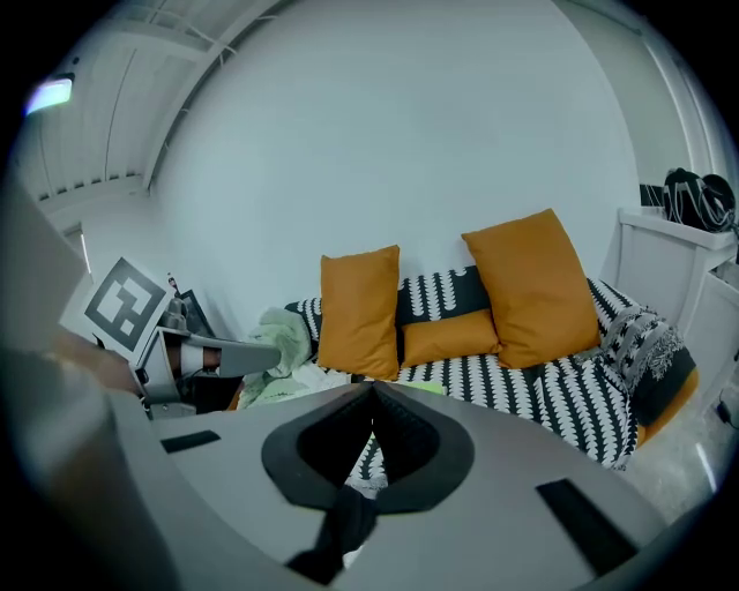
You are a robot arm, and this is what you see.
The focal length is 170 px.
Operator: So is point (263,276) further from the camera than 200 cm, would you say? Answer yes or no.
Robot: no
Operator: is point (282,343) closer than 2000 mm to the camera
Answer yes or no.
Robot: yes
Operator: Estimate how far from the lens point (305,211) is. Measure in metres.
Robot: 0.784 m
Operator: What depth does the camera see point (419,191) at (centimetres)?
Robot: 62.0 cm
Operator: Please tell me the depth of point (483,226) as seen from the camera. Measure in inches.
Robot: 23.7 in
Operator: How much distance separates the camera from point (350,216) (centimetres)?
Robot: 73.8 cm
